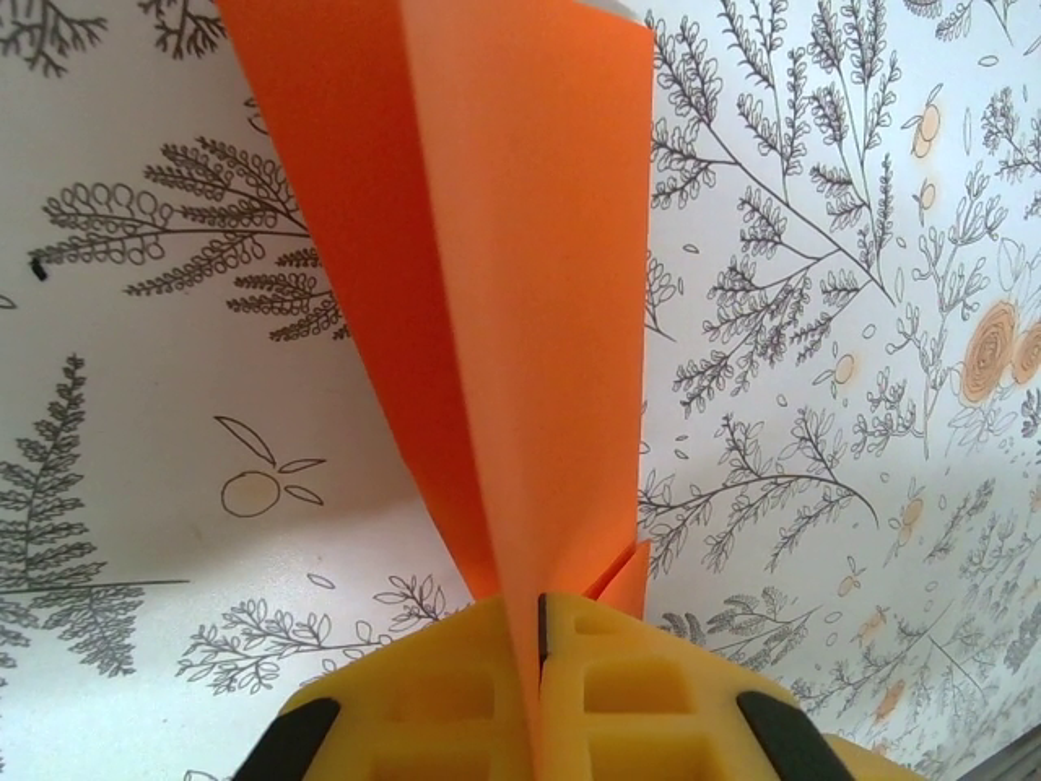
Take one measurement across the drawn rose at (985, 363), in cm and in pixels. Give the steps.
Real span ≈ 3.9 cm
Edge pixels: (973, 402), (1006, 302)
Span in the image = sqrt((1006 - 973)^2 + (402 - 302)^2) = 105 px
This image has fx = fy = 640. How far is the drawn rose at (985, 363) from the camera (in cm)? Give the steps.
Distance = focal length * real span / span in the image = 640 * 3.9 / 105 = 23.8 cm
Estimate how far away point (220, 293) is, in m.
0.088
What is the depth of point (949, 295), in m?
0.205
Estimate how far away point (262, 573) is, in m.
0.103
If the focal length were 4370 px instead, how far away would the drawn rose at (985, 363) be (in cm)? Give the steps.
Distance = focal length * real span / span in the image = 4370 * 3.9 / 105 = 162.3 cm
